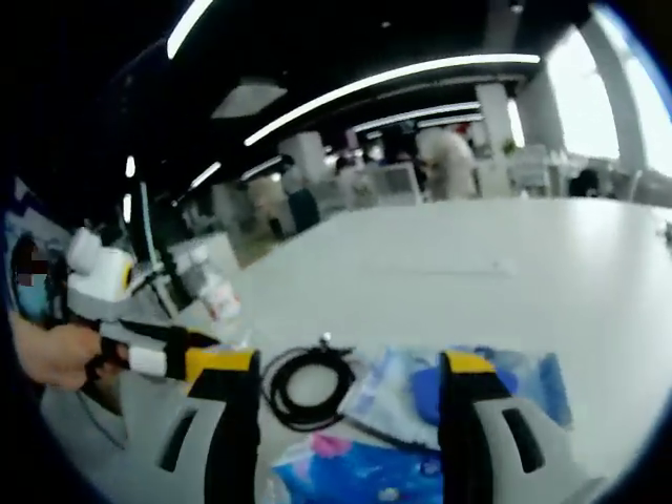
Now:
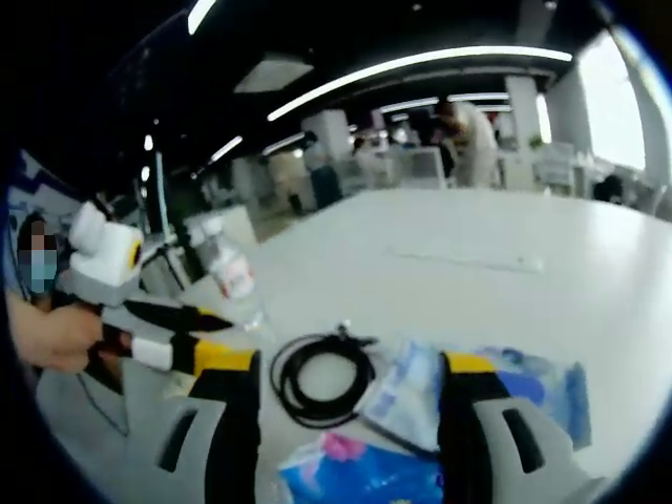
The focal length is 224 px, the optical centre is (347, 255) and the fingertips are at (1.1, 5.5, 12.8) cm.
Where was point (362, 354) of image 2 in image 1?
[343, 362]
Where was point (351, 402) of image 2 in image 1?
[334, 406]
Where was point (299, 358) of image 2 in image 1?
[287, 371]
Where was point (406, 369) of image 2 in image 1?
[383, 371]
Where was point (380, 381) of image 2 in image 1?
[359, 384]
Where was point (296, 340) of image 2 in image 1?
[283, 354]
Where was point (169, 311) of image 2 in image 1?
[160, 329]
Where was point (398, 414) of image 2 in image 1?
[378, 411]
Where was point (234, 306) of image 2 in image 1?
[223, 326]
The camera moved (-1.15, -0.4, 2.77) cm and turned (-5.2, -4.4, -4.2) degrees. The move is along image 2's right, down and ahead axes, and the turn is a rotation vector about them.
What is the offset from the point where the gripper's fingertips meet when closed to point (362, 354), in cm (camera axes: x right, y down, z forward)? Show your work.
Same point in image 1: (343, 362)
Lens distortion: too large to triangulate
Depth ≈ 22.5 cm
Right of the camera ≈ 1.6 cm
Down from the camera ≈ 10.6 cm
From the fingertips = (right, down, depth) - fingertips = (1.6, 10.6, 22.5) - (1.1, 5.5, 12.8) = (0.5, 5.1, 9.7) cm
Is that point where the fingertips would close? no
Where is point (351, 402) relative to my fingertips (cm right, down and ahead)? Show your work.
Same point in image 1: (334, 406)
Lens distortion: too large to triangulate
Depth ≈ 17.8 cm
Right of the camera ≈ 0.4 cm
Down from the camera ≈ 13.9 cm
From the fingertips = (right, down, depth) - fingertips = (0.4, 13.9, 17.8) - (1.1, 5.5, 12.8) = (-0.7, 8.4, 5.0) cm
Is that point where the fingertips would close? no
